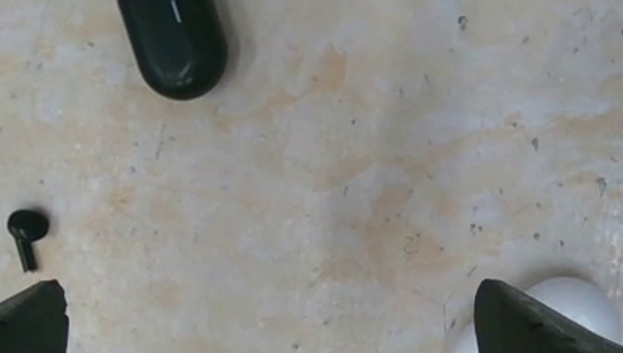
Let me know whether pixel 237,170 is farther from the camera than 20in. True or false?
false
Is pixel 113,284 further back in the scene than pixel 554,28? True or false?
true
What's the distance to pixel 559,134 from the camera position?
The distance from the camera to pixel 559,134 is 11in.
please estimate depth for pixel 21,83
The image puts pixel 21,83 at a depth of 13in.
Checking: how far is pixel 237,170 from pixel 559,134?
Straight-line distance, pixel 237,170 to pixel 559,134: 5in.
